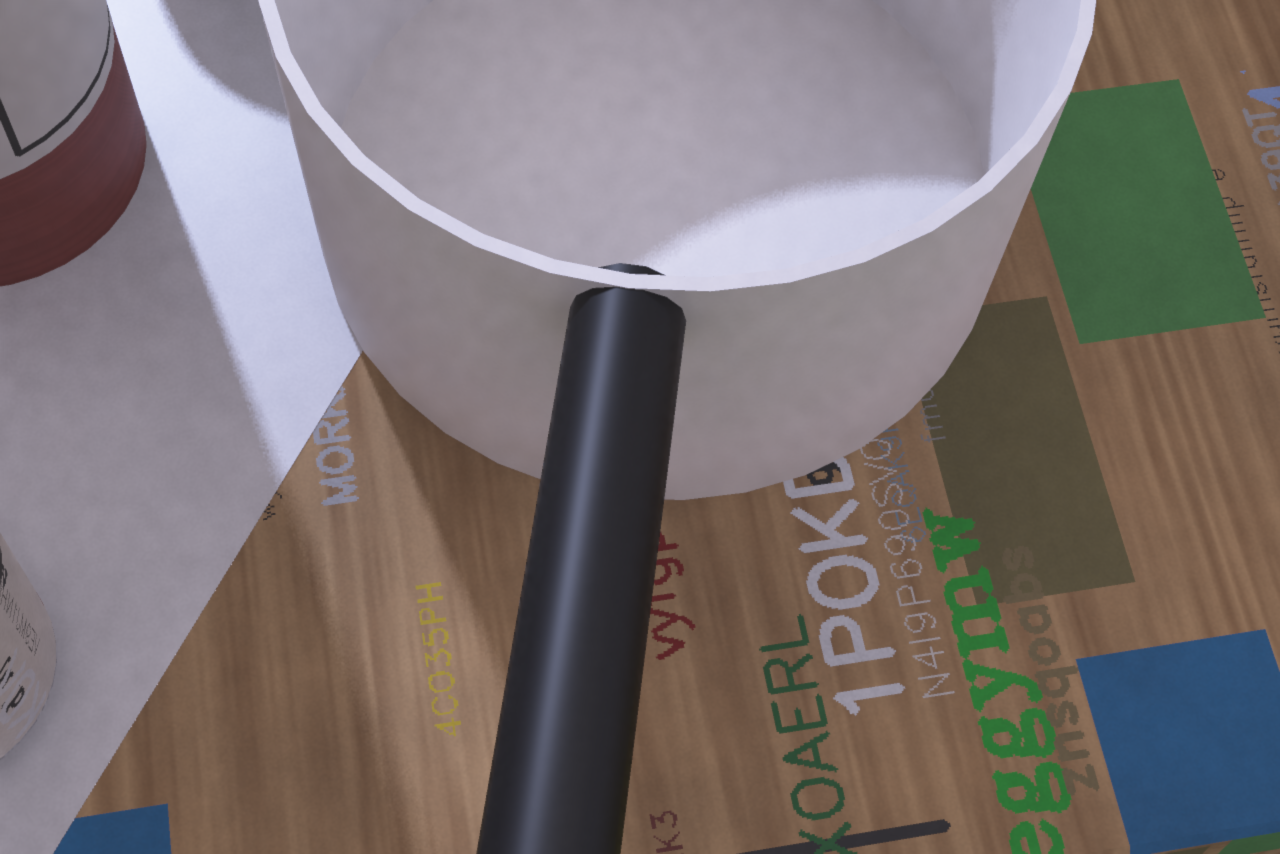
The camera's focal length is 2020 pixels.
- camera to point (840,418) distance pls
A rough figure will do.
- Roughly 44 centimeters.
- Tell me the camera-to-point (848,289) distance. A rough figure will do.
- Roughly 38 centimeters.
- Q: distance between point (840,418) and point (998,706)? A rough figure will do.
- Roughly 7 centimeters.
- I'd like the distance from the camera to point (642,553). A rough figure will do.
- Roughly 34 centimeters.
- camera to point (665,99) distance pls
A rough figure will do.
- Roughly 50 centimeters.
